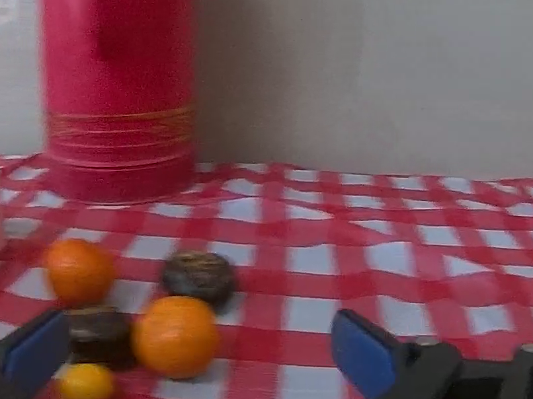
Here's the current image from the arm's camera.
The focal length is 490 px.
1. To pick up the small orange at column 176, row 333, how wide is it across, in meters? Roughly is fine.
roughly 0.04 meters
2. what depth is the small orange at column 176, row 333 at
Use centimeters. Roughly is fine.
That's 21 centimeters.
